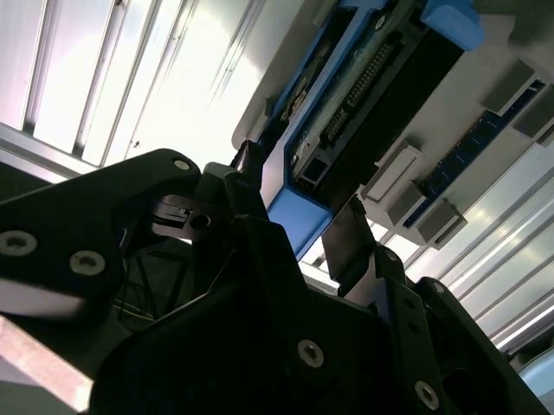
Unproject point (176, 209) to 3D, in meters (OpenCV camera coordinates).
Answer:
(-0.028, 0.001, 0.099)

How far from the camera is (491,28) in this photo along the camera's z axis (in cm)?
13.4

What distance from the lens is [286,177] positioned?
127 mm

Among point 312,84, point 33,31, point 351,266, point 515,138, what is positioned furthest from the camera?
point 515,138

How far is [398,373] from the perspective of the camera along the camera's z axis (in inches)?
2.72

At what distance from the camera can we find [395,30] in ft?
0.333

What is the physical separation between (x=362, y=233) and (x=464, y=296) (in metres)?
0.308

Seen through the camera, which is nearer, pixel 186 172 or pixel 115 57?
pixel 186 172

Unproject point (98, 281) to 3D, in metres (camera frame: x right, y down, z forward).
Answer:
(-0.031, 0.013, 0.060)

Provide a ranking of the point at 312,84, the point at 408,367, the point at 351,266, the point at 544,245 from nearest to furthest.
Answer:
the point at 408,367 → the point at 351,266 → the point at 312,84 → the point at 544,245

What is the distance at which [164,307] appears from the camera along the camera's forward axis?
1333 millimetres

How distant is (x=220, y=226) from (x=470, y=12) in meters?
0.091

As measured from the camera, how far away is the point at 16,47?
0.806 ft

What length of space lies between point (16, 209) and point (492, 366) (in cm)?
11.6

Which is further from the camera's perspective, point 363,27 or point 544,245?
point 544,245

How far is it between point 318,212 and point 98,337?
8.3 centimetres

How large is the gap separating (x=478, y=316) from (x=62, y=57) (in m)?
0.469

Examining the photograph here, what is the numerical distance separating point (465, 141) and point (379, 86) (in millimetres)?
193

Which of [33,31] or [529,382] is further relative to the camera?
[529,382]

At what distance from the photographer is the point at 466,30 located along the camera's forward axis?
0.090 meters

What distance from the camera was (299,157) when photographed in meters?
0.128

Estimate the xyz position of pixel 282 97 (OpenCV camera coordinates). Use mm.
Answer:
(5, -71, 225)

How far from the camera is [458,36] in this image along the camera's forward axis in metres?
0.091
